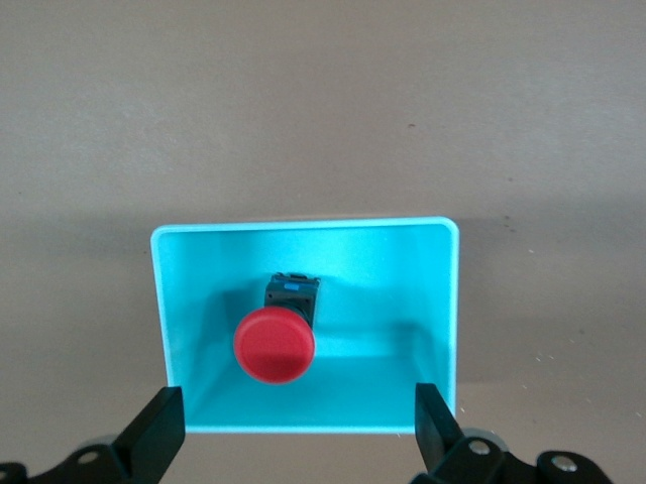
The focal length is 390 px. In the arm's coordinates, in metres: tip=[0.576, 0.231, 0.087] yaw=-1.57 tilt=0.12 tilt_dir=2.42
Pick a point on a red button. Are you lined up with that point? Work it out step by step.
Red button: at (275, 338)
Spot straight below the gripper: (308, 368)
Error right in the image ≈ -0.016 m
Error up in the image ≈ 0.016 m
Image right, in the arm's axes = (cos(yaw), sin(yaw)) = (cos(-1.57), sin(-1.57)) = (0.001, -1.000)
Image up, in the arm's axes = (-sin(yaw), cos(yaw)) = (1.000, 0.001)
Move = error right · image right + error up · image up = -0.016 · (0.001, -1.000) + 0.016 · (1.000, 0.001) = (0.016, 0.016) m
Goal = tip + move = (0.576, 0.231) + (0.016, 0.016) = (0.592, 0.247) m
Distance to move = √(0.016² + 0.016²) = 0.023 m
Lined up (within 0.02 m)? 0.023 ≥ 0.02, so no
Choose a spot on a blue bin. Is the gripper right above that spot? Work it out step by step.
Blue bin: at (387, 305)
Spot straight below the gripper: (308, 368)
Error right in the image ≈ 0.042 m
Error up in the image ≈ 0.007 m
Image right, in the arm's axes = (cos(yaw), sin(yaw)) = (cos(-1.57), sin(-1.57)) = (0.001, -1.000)
Image up, in the arm's axes = (-sin(yaw), cos(yaw)) = (1.000, 0.001)
Move = error right · image right + error up · image up = 0.042 · (0.001, -1.000) + 0.007 · (1.000, 0.001) = (0.007, -0.042) m
Goal = tip + move = (0.576, 0.231) + (0.007, -0.042) = (0.583, 0.189) m
Distance to move = √(0.007² + (-0.042)²) = 0.043 m
Lined up (within 0.02 m)? 0.043 ≥ 0.02, so no
